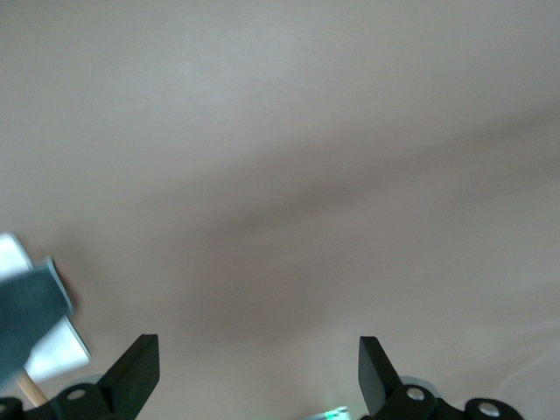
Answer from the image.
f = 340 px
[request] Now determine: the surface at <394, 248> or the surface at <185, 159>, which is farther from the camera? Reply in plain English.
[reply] Probably the surface at <394, 248>.
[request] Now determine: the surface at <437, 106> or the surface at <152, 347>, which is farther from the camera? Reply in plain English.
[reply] Probably the surface at <437, 106>.
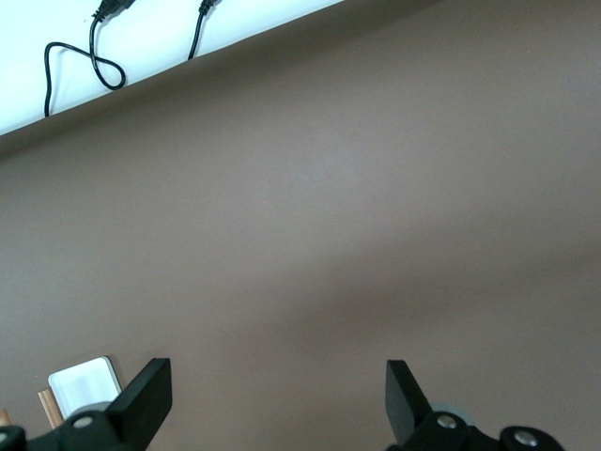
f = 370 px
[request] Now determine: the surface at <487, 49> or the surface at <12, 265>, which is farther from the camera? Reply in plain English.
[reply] Probably the surface at <12, 265>.
